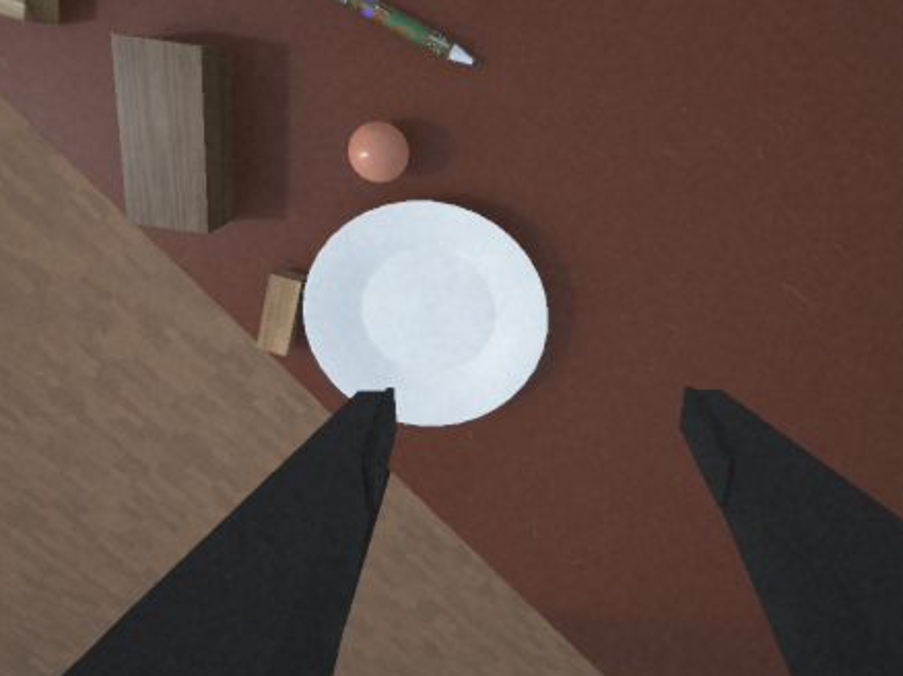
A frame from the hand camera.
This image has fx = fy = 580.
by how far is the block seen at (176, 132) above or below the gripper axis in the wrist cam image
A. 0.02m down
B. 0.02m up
B. 0.02m up
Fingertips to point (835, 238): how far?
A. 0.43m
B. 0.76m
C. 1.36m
A. 0.43m
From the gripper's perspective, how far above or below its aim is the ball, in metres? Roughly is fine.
0.01m up
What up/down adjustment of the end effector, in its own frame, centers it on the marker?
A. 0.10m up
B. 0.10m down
A. 0.10m up
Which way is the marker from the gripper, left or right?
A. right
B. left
B. left
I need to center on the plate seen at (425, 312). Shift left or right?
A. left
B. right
A. left
